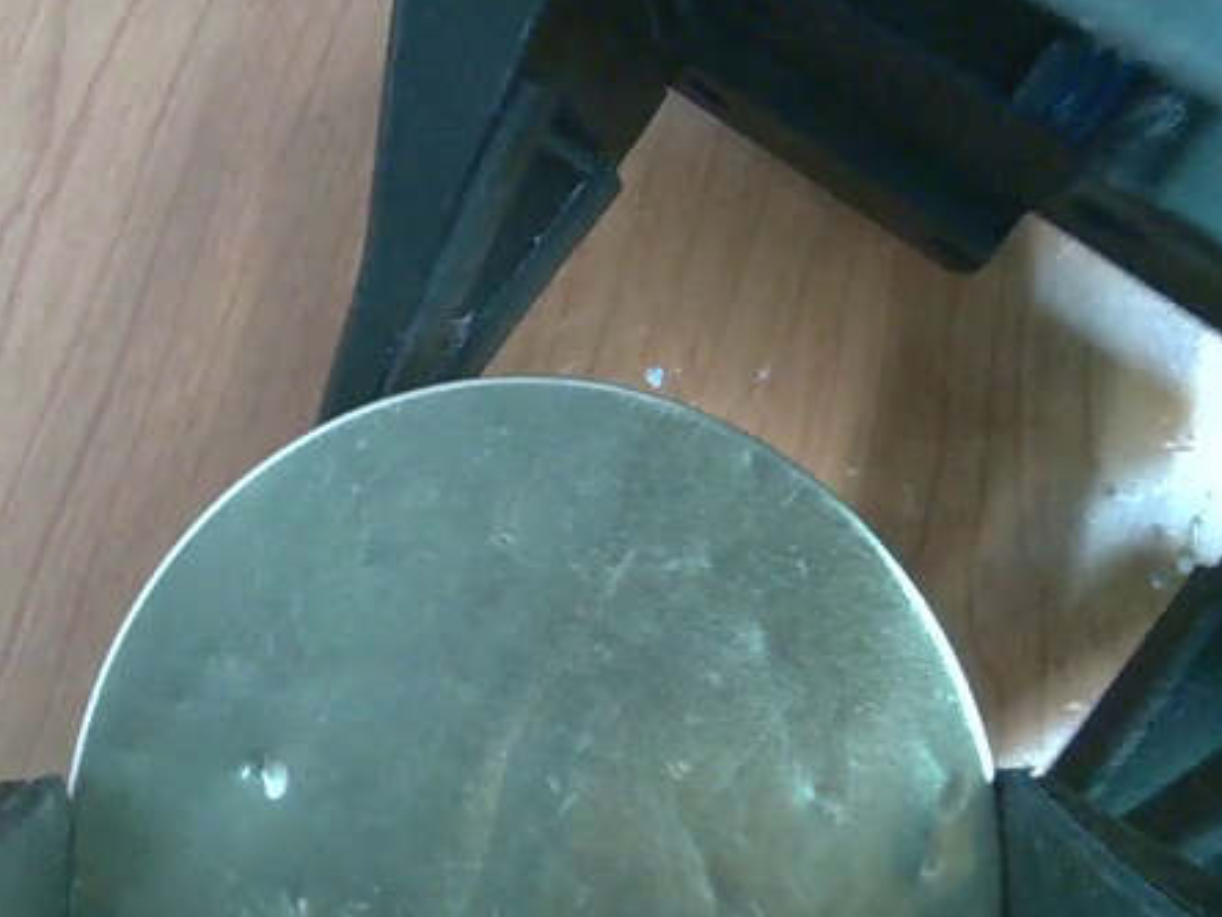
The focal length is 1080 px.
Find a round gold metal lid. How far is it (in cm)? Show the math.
Location: (532, 761)
Opposite edges: (81, 749), (986, 749)
Span in pixels = 986 - 81 = 905 px
Actual span ≈ 7.9 cm
Distance = focal length * actual span / span in pixels = 1080 * 7.9 / 905 = 9.4 cm
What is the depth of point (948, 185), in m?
0.13
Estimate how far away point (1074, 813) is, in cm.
8.2
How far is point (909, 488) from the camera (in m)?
0.16
